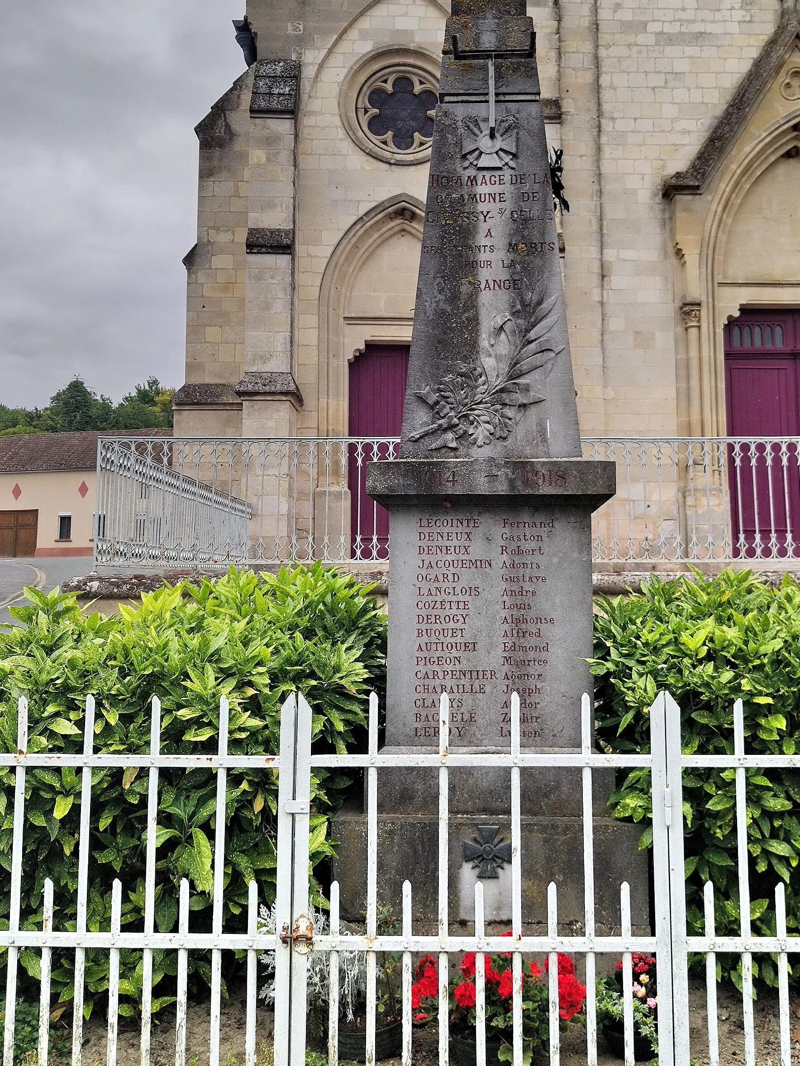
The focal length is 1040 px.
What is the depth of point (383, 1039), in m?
3.881
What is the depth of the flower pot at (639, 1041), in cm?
397.5
